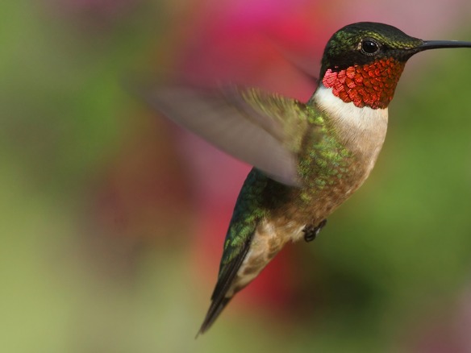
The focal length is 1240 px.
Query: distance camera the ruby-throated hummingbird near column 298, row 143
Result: 0.251 m
